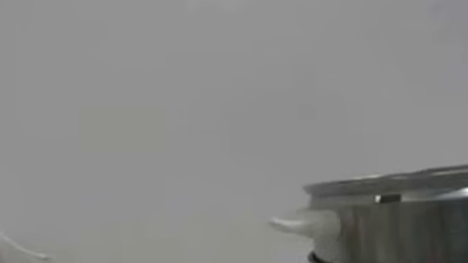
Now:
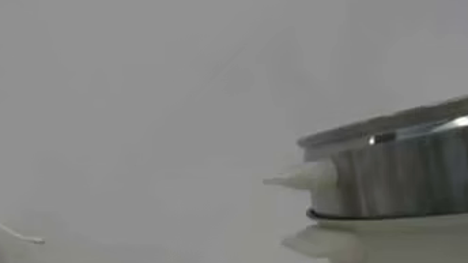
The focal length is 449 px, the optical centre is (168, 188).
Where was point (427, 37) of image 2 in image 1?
[440, 84]
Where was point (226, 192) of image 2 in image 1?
[231, 222]
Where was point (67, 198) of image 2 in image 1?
[74, 215]
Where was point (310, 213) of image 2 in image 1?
[312, 257]
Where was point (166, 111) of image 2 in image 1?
[178, 137]
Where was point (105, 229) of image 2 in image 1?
[109, 249]
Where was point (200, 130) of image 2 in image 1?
[210, 158]
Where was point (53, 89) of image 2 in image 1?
[69, 108]
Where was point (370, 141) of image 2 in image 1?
[376, 198]
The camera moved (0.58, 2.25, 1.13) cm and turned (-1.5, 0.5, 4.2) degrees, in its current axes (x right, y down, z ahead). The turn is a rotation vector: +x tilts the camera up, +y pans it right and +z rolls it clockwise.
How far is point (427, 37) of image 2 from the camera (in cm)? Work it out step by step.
In image 1: (440, 84)
Lens distortion: small
Corrected for the turn = (440, 84) rotated by (1.5, -0.5, -4.2) degrees = (428, 53)
Shift in y = 53 - 37 = 16 px
Pixels from centre = 53 - 188 = -135 px
Depth = (focal length * move down - pixels from centre * move ahead) / shift = (449 * 2.25 - (-135) * 1.13) / 16 = (1010.25 - (-152.55)) / 16 = 1162.8 / 16 = 72.7 cm
